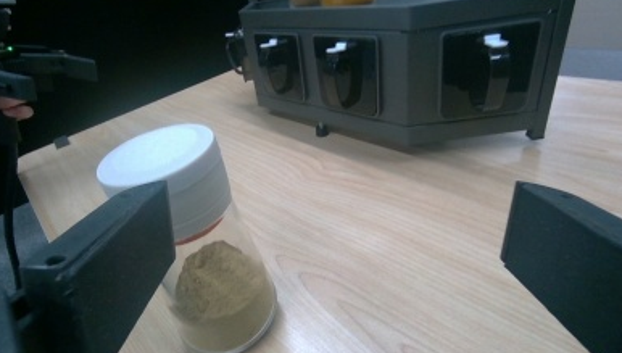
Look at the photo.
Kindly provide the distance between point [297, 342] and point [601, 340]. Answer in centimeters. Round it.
roughly 17 centimeters
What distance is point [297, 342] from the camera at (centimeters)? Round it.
roughly 21 centimeters
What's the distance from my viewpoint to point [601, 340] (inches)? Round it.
roughly 3 inches
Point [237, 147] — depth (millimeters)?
roughly 442 millimeters
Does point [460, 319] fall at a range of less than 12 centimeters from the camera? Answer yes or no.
no
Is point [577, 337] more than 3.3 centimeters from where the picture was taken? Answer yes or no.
yes
